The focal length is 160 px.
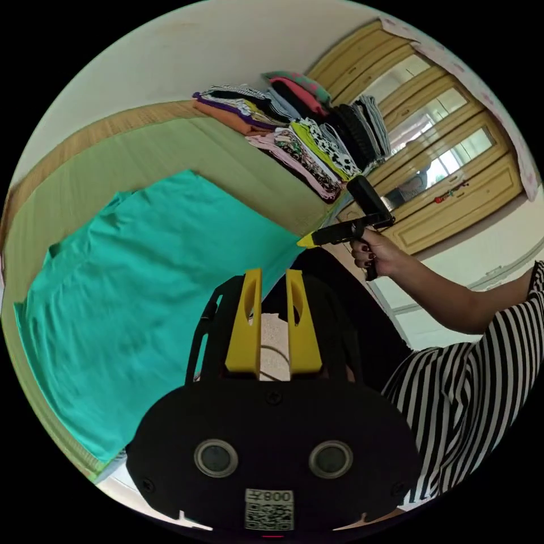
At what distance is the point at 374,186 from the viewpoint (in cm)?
143.1

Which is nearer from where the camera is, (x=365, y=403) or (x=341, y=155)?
(x=365, y=403)

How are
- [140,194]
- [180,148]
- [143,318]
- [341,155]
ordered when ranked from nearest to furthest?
[143,318]
[140,194]
[180,148]
[341,155]

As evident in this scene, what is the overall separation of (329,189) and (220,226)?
2.168ft

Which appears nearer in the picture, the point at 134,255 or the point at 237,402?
the point at 237,402

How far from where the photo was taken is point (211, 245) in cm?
42.2

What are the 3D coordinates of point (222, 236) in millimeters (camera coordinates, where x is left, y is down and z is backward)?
(151, -116, -448)

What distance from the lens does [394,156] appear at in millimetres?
1077

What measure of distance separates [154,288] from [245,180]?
0.54 metres

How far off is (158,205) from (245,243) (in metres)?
0.30

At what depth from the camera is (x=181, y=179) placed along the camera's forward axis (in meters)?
0.43

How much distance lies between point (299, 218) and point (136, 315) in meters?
0.67

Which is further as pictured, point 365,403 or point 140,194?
point 140,194

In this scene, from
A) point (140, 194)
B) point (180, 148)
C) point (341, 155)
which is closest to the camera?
point (140, 194)

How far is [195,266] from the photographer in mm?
383

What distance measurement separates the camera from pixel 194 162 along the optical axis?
0.50 metres

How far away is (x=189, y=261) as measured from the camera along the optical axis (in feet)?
1.25

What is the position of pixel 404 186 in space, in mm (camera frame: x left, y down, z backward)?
(-1437, -985, -1219)

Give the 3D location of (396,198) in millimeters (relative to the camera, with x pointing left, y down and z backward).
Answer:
(-1395, -879, -1344)

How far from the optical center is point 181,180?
0.44 m

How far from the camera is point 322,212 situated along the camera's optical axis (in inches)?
30.60

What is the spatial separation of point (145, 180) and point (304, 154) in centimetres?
78.0

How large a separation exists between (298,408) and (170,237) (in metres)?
0.47
